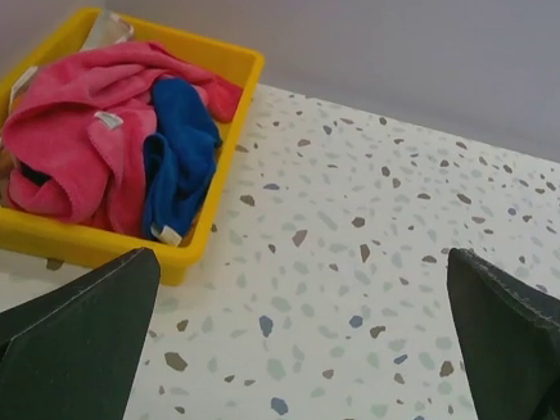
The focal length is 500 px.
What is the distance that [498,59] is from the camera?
702 millimetres

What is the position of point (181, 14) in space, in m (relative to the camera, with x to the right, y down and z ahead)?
(-0.142, -0.283, 0.723)

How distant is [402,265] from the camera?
1.811 ft

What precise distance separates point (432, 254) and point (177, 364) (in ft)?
1.004

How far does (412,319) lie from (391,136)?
30.9 centimetres

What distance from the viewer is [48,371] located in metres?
0.096

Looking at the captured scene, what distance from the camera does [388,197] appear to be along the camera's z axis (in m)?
0.627

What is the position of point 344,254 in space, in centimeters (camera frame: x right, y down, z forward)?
(7.1, 4.8, 54.6)

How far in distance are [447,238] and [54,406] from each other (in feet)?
1.822

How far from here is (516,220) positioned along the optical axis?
2.127ft

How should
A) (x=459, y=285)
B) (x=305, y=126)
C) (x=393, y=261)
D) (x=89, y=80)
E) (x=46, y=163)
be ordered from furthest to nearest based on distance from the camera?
(x=305, y=126)
(x=393, y=261)
(x=89, y=80)
(x=46, y=163)
(x=459, y=285)

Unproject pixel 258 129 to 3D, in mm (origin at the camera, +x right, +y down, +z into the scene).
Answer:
(-27, -108, 668)

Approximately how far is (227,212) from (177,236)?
0.334 ft

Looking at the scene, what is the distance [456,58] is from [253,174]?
0.362 metres

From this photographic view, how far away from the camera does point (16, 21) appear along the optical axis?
527 millimetres

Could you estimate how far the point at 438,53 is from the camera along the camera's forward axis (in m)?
0.709

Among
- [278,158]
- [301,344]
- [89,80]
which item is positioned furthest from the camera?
[278,158]

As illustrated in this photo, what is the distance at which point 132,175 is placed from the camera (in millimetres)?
456

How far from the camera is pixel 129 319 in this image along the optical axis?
133 mm

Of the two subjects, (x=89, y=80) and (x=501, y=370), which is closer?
(x=501, y=370)

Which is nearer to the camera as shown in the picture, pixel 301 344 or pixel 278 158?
pixel 301 344

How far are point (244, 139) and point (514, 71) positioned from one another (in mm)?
420

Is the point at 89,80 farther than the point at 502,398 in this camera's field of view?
Yes
